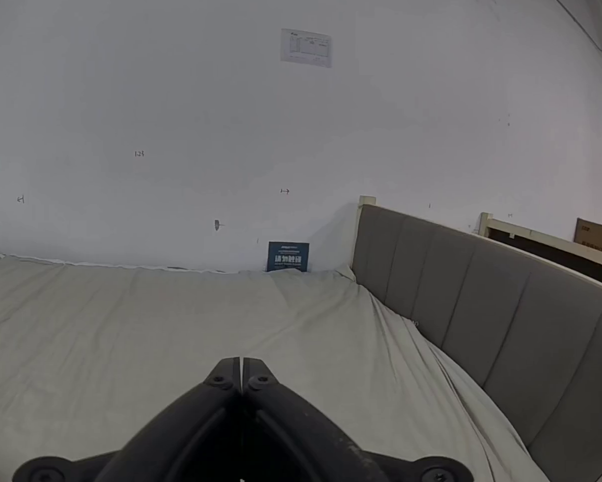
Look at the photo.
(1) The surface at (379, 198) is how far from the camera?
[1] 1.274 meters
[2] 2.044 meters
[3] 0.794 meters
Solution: 1
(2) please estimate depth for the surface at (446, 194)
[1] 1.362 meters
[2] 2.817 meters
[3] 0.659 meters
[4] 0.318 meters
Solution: 1
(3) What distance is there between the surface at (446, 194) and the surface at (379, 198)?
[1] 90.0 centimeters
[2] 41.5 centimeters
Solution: 2
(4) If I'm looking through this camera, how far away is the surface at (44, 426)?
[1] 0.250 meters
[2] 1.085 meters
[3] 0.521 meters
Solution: 1
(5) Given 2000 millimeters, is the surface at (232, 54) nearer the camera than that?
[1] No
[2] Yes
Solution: 2
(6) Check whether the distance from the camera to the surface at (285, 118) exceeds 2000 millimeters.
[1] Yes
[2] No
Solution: 2
